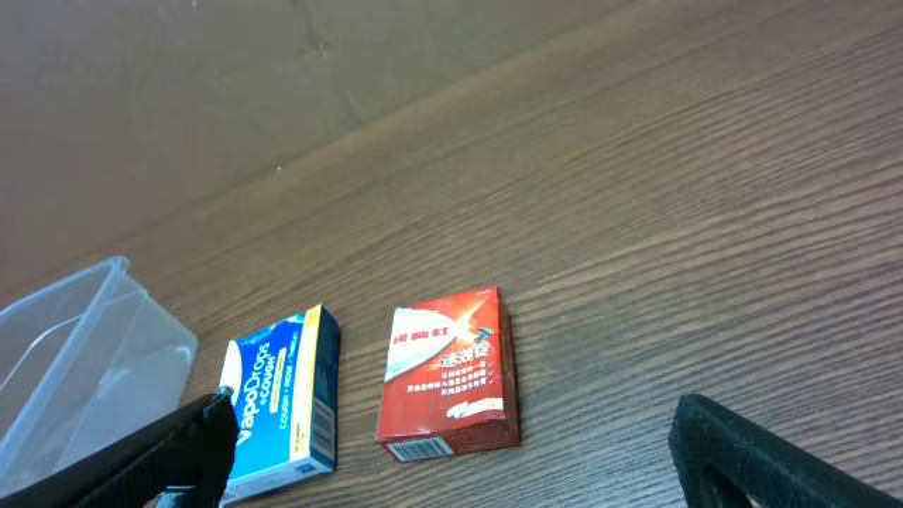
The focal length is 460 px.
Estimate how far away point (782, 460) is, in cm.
6.5
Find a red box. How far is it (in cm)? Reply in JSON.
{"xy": [449, 395], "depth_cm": 23.8}
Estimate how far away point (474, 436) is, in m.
0.230
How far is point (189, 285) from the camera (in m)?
0.499
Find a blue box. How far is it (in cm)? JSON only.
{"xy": [280, 367], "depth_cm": 30.4}
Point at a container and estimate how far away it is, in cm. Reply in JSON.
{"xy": [99, 347], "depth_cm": 31.2}
